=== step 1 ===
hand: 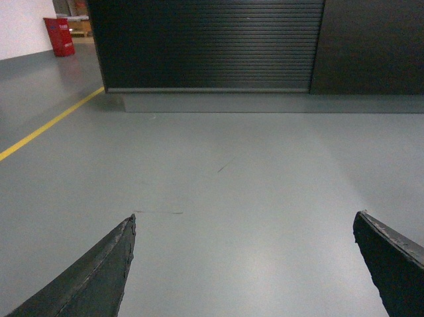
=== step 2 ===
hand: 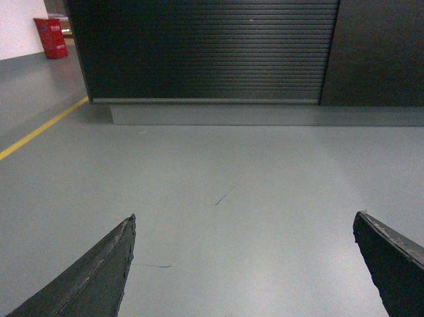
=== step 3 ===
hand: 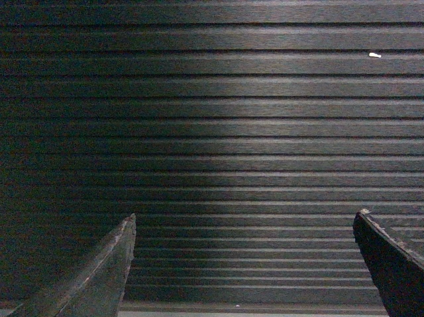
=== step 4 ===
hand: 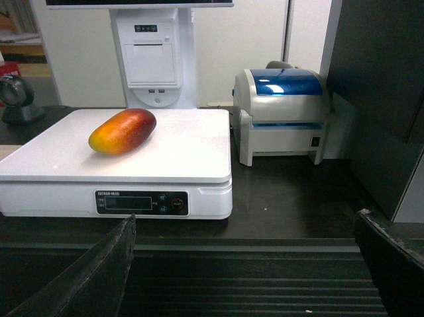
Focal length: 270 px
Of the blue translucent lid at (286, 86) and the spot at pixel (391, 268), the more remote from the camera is the blue translucent lid at (286, 86).
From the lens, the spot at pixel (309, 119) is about 51.0 centimetres away.
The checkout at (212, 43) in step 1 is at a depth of 159.6 centimetres.
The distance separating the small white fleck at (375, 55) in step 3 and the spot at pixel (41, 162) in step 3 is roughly 37.9 centimetres.
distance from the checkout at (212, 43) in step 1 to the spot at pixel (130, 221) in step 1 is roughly 167.4 centimetres
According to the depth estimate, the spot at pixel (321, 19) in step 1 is 149.5 centimetres from the camera.
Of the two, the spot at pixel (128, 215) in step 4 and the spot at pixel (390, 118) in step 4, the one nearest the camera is the spot at pixel (390, 118) in step 4.
